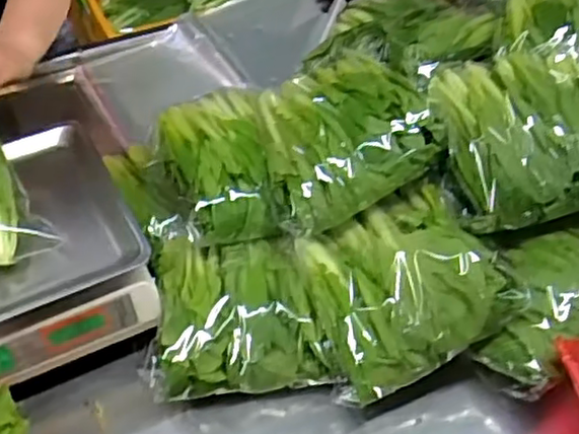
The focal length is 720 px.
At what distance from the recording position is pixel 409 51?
2.522 ft

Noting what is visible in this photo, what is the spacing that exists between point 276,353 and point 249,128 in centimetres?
24.8

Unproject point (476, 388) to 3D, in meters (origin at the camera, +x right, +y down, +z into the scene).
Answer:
(0.182, 0.168, 0.702)

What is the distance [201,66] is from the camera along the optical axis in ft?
3.484

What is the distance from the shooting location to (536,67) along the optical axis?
31.05 inches

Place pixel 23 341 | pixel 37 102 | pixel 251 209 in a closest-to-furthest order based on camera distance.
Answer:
1. pixel 23 341
2. pixel 251 209
3. pixel 37 102

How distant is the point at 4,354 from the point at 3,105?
0.667m

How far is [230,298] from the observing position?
68.7 cm

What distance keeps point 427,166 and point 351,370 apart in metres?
0.215

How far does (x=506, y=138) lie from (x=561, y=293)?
6.22 inches

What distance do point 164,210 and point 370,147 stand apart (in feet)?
0.808

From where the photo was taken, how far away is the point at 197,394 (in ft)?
2.211

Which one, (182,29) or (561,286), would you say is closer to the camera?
(561,286)

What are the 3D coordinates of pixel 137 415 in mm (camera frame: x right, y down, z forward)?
(-147, 191, 692)

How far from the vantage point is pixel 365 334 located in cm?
66.1

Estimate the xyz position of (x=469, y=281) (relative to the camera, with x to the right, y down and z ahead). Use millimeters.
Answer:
(163, 58, 651)

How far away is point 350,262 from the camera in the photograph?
0.705 m

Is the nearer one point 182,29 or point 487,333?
point 487,333

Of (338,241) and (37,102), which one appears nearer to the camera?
(338,241)

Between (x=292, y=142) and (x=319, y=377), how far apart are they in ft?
0.776

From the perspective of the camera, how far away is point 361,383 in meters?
0.656

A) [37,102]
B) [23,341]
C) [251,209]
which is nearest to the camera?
[23,341]

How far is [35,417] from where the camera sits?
0.692 m
